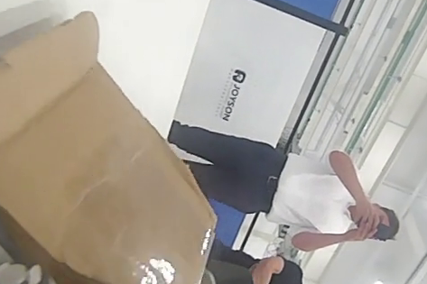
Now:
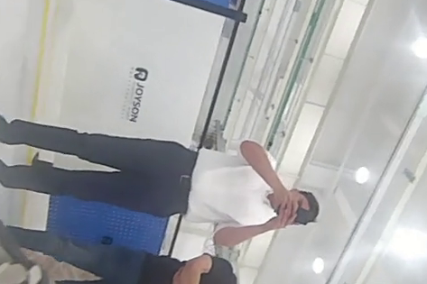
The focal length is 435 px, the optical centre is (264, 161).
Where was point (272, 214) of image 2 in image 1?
[351, 225]
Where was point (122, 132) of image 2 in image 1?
[218, 128]
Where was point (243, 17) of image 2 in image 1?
[343, 31]
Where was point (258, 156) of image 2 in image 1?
[345, 167]
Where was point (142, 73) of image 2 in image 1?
[240, 75]
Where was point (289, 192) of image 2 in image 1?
[371, 206]
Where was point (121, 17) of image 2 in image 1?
[227, 21]
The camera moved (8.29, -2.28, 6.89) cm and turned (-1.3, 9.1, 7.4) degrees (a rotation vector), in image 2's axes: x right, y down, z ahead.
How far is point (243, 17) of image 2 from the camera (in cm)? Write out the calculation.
Match in image 1: (343, 31)
Lens distortion: small
Corrected for the turn = (343, 31) rotated by (1.3, -9.1, -7.4) degrees = (256, 17)
Shift in x = 256 - 243 = 13 px
Pixels from centre = 256 - 264 = -8 px
Depth = (focal length * move right - pixels from centre * move ahead) / shift = (435 * 8.29 - (-8) * 6.89) / 13 = (3606.15 - (-55.12)) / 13 = 3661.27 / 13 = 281.6 cm
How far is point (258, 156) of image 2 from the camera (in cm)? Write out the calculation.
Match in image 1: (345, 167)
Lens distortion: small
Corrected for the turn = (345, 167) rotated by (1.3, -9.1, -7.4) degrees = (275, 151)
Shift in x = 275 - 258 = 17 px
Pixels from centre = 275 - 264 = 11 px
Depth = (focal length * move right - pixels from centre * move ahead) / shift = (435 * 8.29 - 11 * 6.89) / 17 = (3606.15 - 75.79) / 17 = 3530.36 / 17 = 207.7 cm
